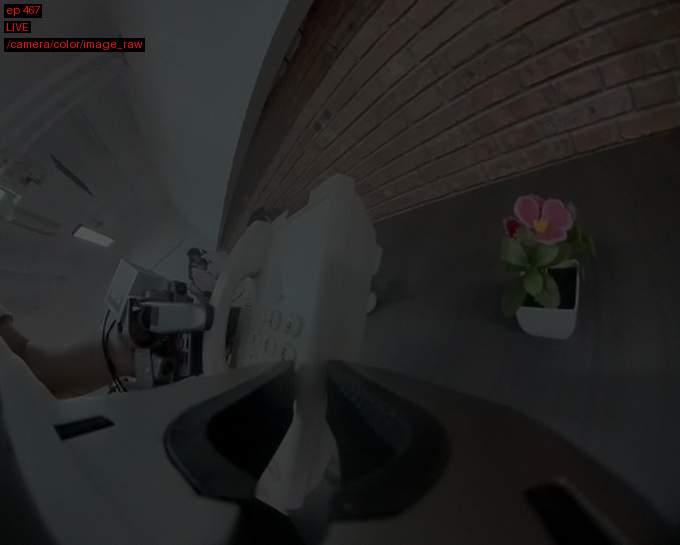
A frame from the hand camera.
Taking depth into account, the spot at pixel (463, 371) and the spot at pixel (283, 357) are 0.243 meters apart.
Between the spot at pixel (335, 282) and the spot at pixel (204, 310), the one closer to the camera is the spot at pixel (335, 282).
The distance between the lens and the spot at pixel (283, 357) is 0.125 meters.
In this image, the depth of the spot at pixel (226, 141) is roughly 0.834 meters.
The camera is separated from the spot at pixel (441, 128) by 0.473 meters.
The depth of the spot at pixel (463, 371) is 0.248 meters.
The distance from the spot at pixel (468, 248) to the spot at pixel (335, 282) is 0.384 meters.
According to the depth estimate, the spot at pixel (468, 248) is 0.399 meters from the camera.
